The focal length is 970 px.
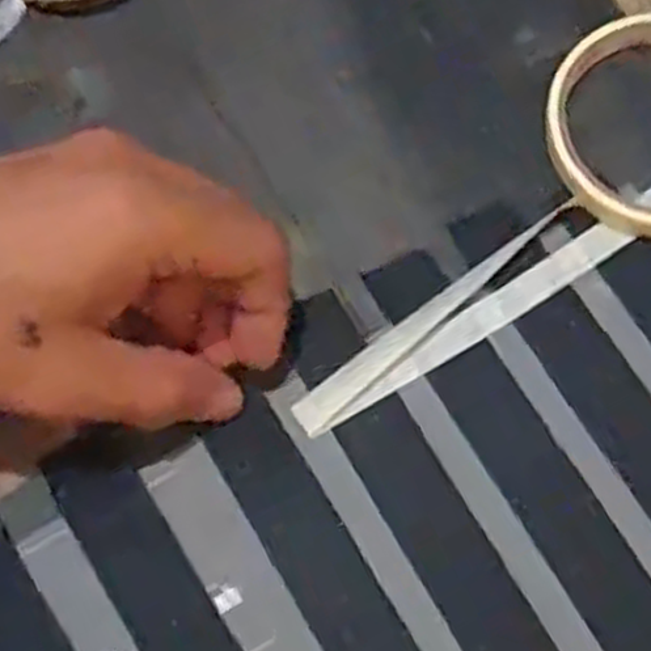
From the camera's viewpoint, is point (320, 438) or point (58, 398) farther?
point (320, 438)

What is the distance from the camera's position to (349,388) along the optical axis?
331 millimetres

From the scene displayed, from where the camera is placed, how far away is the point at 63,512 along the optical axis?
1.083 ft

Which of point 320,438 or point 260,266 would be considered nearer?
point 260,266

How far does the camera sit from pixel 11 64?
15.31 inches

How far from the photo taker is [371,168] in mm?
365

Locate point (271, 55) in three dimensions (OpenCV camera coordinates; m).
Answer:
(-0.021, -0.108, 0.386)

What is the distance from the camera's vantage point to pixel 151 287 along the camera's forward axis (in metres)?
0.281

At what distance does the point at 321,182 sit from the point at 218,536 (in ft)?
0.433

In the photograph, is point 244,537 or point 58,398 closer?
point 58,398

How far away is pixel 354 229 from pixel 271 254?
0.072 metres

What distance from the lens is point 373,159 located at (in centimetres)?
36.6

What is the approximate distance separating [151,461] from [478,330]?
0.384 ft

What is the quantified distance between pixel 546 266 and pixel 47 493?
0.183 m

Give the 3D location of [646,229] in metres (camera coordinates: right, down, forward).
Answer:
(0.115, -0.034, 0.335)

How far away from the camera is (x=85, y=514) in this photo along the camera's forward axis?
33.0 cm

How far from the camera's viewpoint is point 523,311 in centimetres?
33.7

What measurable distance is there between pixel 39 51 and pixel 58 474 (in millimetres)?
167

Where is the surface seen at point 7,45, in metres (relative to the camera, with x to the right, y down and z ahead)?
(-0.123, -0.110, 0.389)

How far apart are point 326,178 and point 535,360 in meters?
0.105

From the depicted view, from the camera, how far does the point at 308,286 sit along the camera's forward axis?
34.7 centimetres
